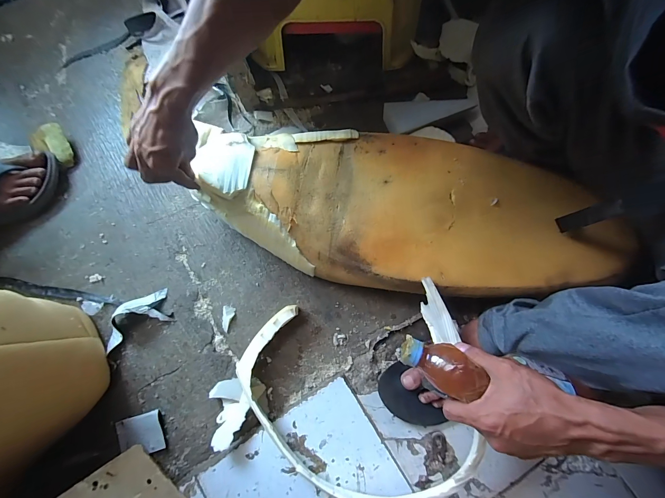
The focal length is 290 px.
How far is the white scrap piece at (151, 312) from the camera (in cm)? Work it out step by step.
Opposite edges: (106, 350), (172, 316)
True size ≈ 14.0 cm
Size in pixels = √((172 - 106)² + (350 - 316)²) = 74 px
Distance from the camera = focal length · true size / size in pixels = 290 · 14.0 / 74 = 54.9 cm
